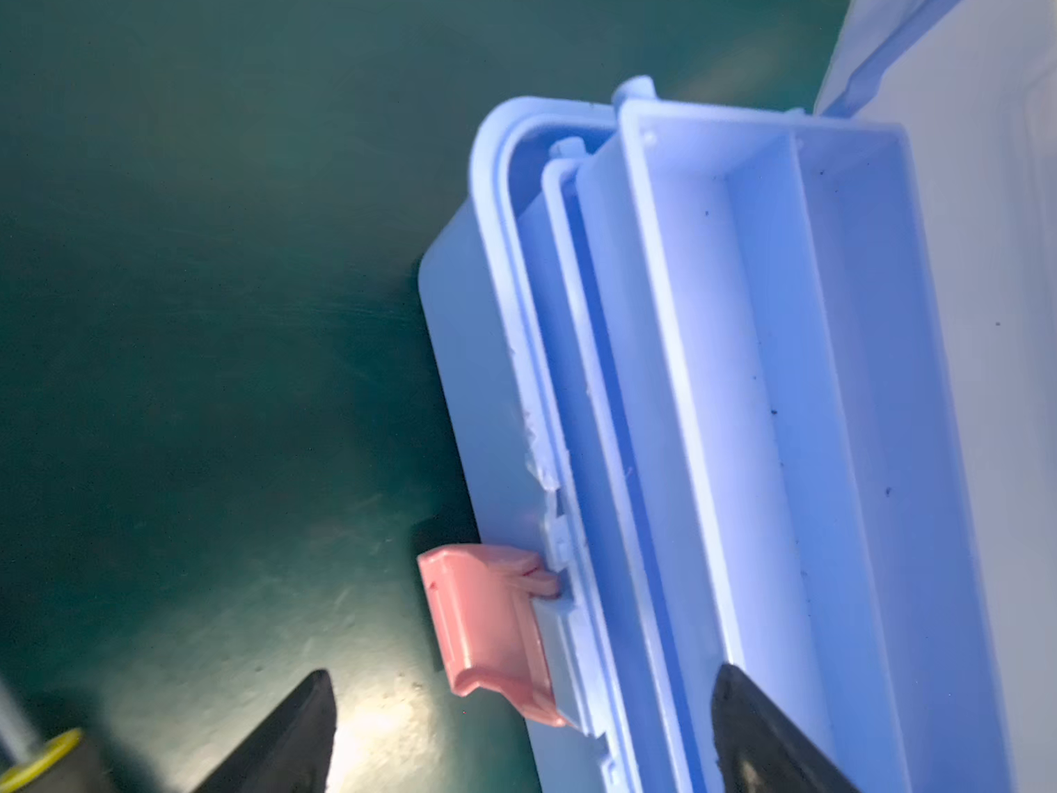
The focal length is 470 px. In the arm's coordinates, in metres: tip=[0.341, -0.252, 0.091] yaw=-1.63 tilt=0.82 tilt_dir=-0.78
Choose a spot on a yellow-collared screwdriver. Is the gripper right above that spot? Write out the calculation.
Yellow-collared screwdriver: pixel (39, 753)
Spot straight below the gripper: (384, 587)
Gap right in the picture ≈ -0.082 m
Gap up in the picture ≈ -0.024 m
Picture right, in the arm's axes = (cos(yaw), sin(yaw)) = (cos(-1.63), sin(-1.63)) = (-0.059, -0.998)
Picture up, in the arm's axes = (-sin(yaw), cos(yaw)) = (0.998, -0.059)
Move = gap right · picture right + gap up · picture up = -0.082 · (-0.059, -0.998) + (-0.024) · (0.998, -0.059) = (-0.019, 0.083) m
Target = tip + move = (0.341, -0.252) + (-0.019, 0.083) = (0.322, -0.169) m
Distance to move = √((-0.019)² + 0.083²) = 0.085 m
Lined up (within 0.02 m)? 0.085 ≥ 0.02, so no
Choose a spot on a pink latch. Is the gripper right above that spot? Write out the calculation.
Pink latch: pixel (486, 622)
Spot straight below the gripper: (384, 587)
Gap right in the picture ≈ 0.018 m
Gap up in the picture ≈ -0.006 m
Picture right, in the arm's axes = (cos(yaw), sin(yaw)) = (cos(-1.63), sin(-1.63)) = (-0.059, -0.998)
Picture up, in the arm's axes = (-sin(yaw), cos(yaw)) = (0.998, -0.059)
Move = gap right · picture right + gap up · picture up = 0.018 · (-0.059, -0.998) + (-0.006) · (0.998, -0.059) = (-0.007, -0.018) m
Target = tip + move = (0.341, -0.252) + (-0.007, -0.018) = (0.334, -0.270) m
Distance to move = √((-0.007)² + (-0.018)²) = 0.019 m
Lined up (within 0.02 m)? 0.019 < 0.02, so yes
